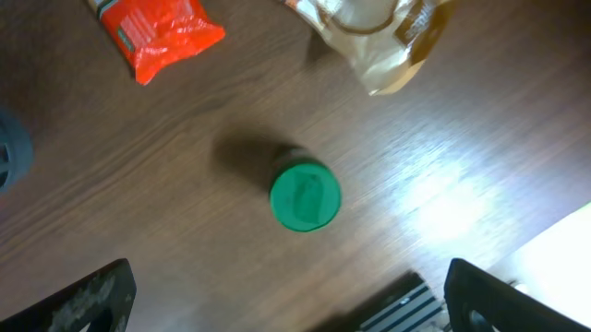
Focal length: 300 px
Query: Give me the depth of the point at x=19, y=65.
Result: About 29.8 cm.
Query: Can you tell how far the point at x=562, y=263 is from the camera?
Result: That's 41.5 cm.
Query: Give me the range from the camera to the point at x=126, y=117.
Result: It's roughly 31.8 cm from the lens.
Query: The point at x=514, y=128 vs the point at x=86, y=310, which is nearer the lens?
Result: That's the point at x=86, y=310.
